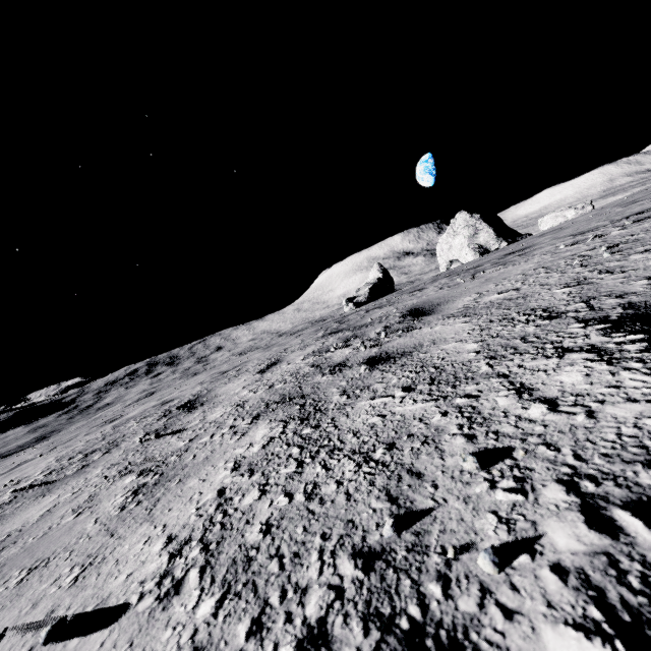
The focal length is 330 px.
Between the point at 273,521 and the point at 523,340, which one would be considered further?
the point at 523,340

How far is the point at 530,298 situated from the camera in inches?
74.8

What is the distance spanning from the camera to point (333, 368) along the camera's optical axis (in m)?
2.35

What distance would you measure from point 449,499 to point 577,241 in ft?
13.2

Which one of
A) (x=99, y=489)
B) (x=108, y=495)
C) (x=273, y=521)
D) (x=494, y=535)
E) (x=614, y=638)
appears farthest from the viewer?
(x=99, y=489)

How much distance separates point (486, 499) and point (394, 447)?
1.14ft

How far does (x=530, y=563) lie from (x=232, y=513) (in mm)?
800

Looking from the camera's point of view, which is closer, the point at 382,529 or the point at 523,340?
the point at 382,529

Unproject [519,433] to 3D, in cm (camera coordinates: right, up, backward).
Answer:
(46, -26, -77)

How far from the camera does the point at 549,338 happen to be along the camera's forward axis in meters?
1.23

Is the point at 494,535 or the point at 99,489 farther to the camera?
the point at 99,489

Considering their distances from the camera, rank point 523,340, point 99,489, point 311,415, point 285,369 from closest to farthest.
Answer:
point 523,340 → point 311,415 → point 99,489 → point 285,369

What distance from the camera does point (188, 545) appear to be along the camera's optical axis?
0.91 m

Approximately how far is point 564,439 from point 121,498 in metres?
1.81

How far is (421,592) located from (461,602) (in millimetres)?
62

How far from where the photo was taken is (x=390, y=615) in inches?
19.3

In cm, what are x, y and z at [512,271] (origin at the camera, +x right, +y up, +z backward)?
(190, 55, -331)

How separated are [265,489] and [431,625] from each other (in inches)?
26.7

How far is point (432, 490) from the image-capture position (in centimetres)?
71

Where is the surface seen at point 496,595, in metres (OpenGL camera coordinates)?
(0.24, -0.38, -0.45)

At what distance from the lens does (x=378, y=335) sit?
2.89 metres

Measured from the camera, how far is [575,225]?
6969 millimetres

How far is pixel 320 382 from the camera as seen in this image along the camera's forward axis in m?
2.09
